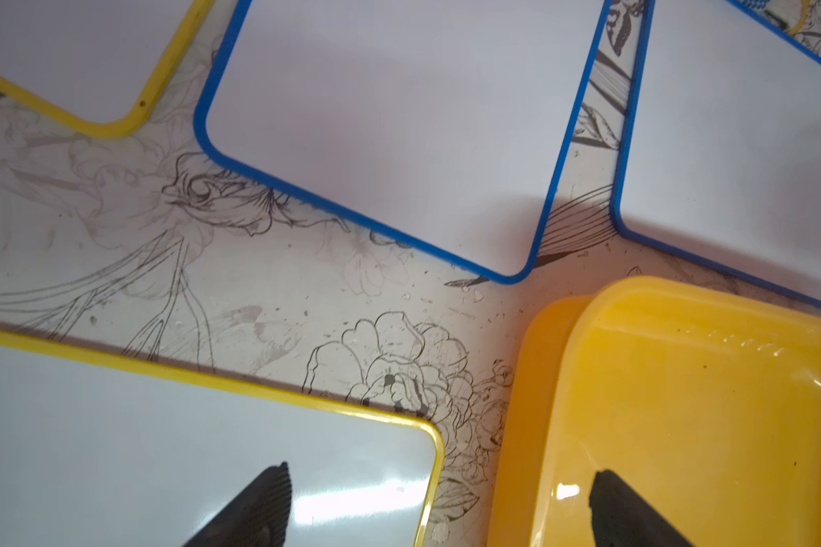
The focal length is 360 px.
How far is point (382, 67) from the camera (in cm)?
21.3
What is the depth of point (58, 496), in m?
0.169
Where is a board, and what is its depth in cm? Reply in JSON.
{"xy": [105, 451], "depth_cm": 17.5}
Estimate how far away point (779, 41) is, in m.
0.316
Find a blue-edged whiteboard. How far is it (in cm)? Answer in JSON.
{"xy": [393, 95], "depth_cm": 21.5}
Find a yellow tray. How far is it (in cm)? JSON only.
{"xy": [767, 418], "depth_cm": 31.1}
